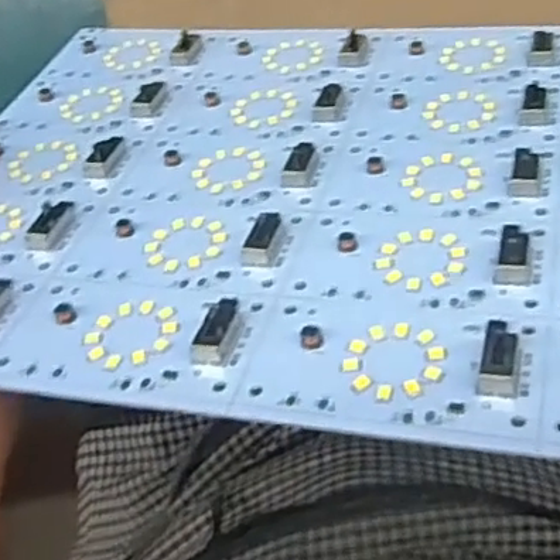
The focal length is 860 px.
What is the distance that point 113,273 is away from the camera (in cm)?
21.6

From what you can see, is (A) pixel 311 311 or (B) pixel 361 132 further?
(B) pixel 361 132

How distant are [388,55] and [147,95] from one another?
0.080 meters

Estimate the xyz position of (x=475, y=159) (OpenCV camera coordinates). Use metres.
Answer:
(0.052, -0.032, 0.225)

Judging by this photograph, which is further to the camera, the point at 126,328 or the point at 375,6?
the point at 375,6

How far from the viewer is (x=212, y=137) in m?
0.256

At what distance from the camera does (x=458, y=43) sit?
0.271 metres

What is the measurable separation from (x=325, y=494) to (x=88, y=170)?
206 millimetres

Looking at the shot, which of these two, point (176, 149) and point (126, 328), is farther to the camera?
point (176, 149)

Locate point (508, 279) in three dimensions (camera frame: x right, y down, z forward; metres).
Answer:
(0.051, 0.000, 0.190)

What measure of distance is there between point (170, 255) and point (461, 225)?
7.3 centimetres

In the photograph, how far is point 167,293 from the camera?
0.207m

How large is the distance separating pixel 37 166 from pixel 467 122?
0.418 ft

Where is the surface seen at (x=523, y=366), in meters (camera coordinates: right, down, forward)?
(0.049, 0.017, 0.172)

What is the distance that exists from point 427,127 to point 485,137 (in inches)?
0.69

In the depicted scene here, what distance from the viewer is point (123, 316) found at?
20.3 cm

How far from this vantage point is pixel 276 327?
192 mm

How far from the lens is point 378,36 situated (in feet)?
0.930

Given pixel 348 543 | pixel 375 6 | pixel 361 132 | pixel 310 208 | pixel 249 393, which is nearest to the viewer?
pixel 249 393

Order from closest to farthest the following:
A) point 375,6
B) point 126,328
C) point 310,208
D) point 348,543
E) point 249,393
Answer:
1. point 249,393
2. point 126,328
3. point 310,208
4. point 375,6
5. point 348,543

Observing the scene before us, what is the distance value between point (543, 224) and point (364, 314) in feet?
0.165

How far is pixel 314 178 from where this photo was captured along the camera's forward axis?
0.231 meters

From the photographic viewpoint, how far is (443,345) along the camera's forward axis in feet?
0.587
